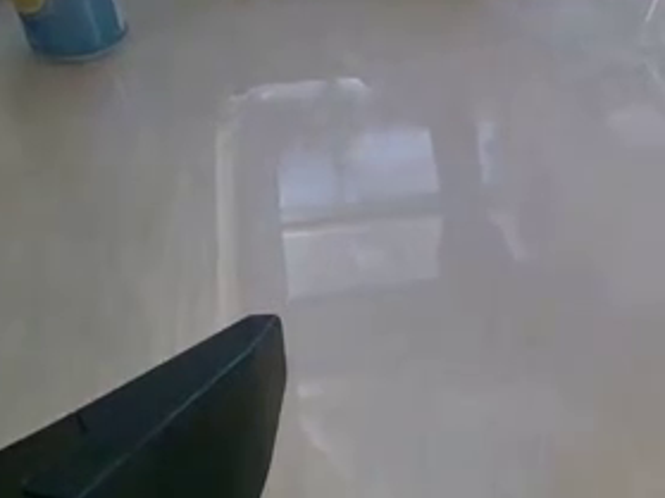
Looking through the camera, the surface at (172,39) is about 57.8 cm away.
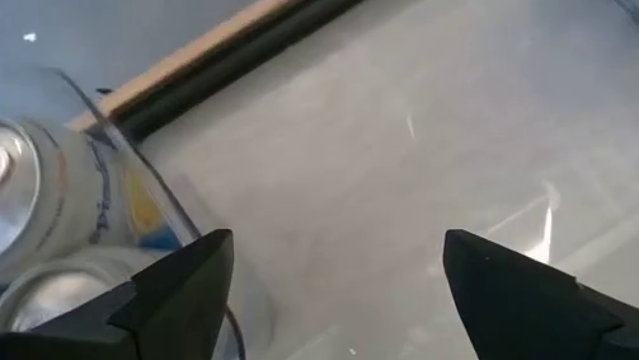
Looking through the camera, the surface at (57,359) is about 4.2 cm away.
